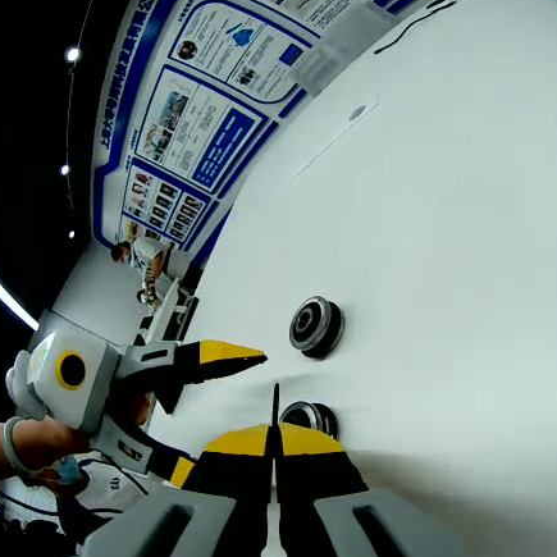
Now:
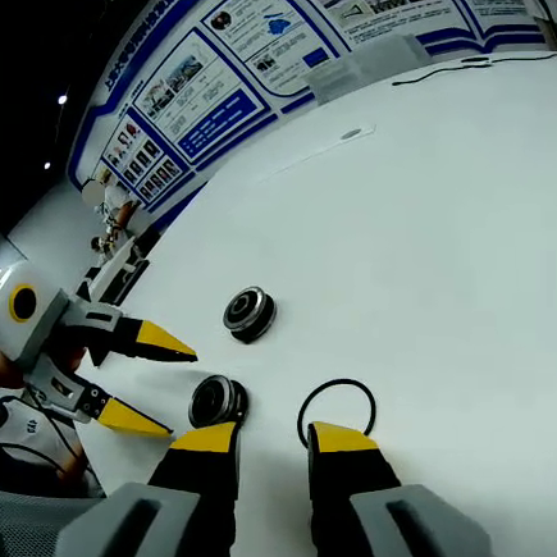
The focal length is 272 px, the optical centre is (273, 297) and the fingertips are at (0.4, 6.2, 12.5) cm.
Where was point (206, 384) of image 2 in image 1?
[289, 414]
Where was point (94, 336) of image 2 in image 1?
[154, 377]
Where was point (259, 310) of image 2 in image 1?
[326, 321]
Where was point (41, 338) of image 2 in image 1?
[101, 400]
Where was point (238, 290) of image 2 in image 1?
[298, 305]
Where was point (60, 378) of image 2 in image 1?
[126, 440]
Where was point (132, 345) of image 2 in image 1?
[197, 370]
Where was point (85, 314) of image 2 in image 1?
[139, 359]
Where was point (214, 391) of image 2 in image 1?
[299, 420]
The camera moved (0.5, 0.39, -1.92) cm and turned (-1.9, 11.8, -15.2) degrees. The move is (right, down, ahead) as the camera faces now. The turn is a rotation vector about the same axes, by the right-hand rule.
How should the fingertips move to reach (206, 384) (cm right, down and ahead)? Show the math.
Same point in image 1: (289, 414)
Lens distortion: too large to triangulate
Estimated depth ≈ 17.8 cm
Right of the camera ≈ -4.7 cm
Down from the camera ≈ 6.0 cm
Offset = (right, down, depth) − fingertips = (-4.7, 6.0, 17.8) − (0.4, 6.2, 12.5) = (-5.1, -0.2, 5.3) cm
Between the fingers? no
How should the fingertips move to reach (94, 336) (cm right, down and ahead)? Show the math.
Same point in image 1: (154, 377)
Lens distortion: too large to triangulate
Estimated depth ≈ 18.1 cm
Right of the camera ≈ -14.3 cm
Down from the camera ≈ 3.0 cm
Offset = (right, down, depth) − fingertips = (-14.3, 3.0, 18.1) − (0.4, 6.2, 12.5) = (-14.7, -3.2, 5.6) cm
Between the fingers? no
